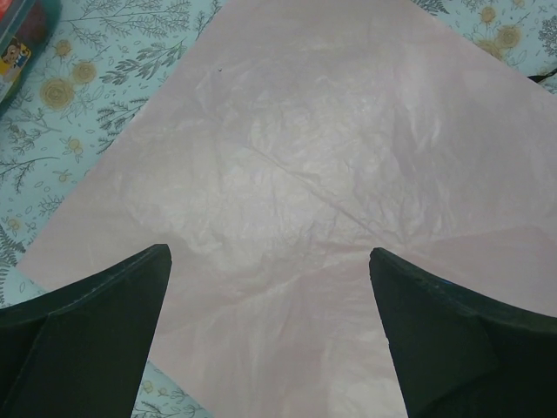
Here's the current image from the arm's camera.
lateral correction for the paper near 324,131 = Right
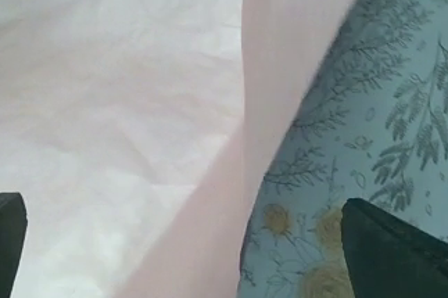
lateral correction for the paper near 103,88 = Left
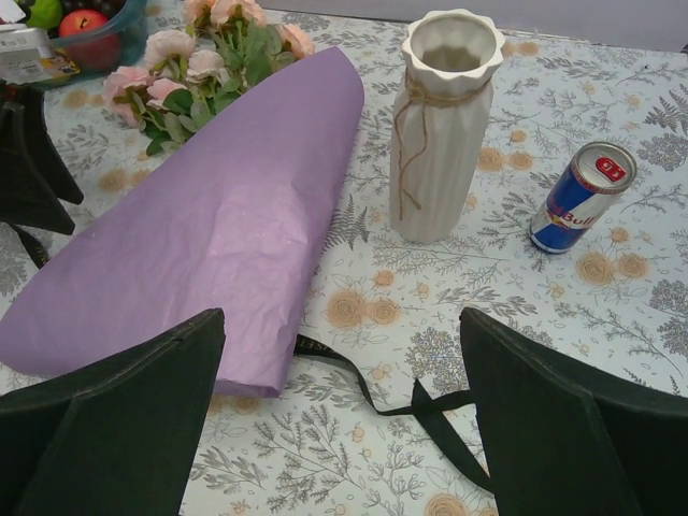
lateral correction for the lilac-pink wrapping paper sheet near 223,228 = Left
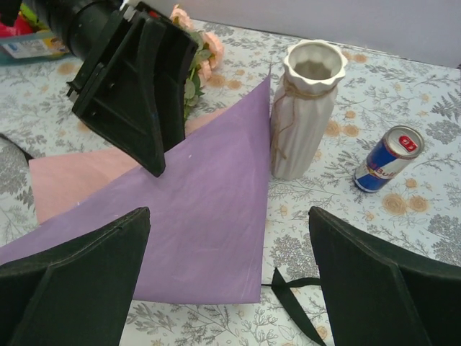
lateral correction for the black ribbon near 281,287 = Right
